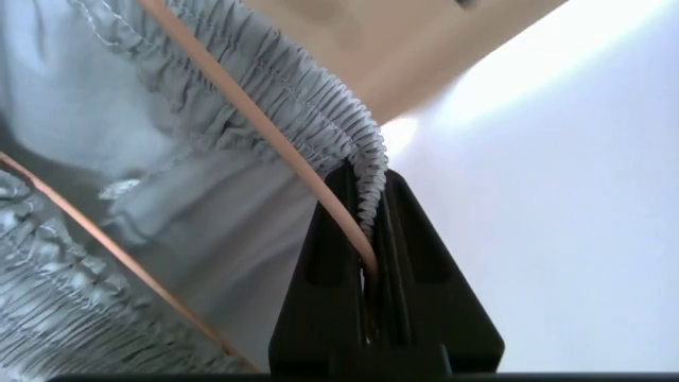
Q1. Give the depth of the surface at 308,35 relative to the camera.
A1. 811mm

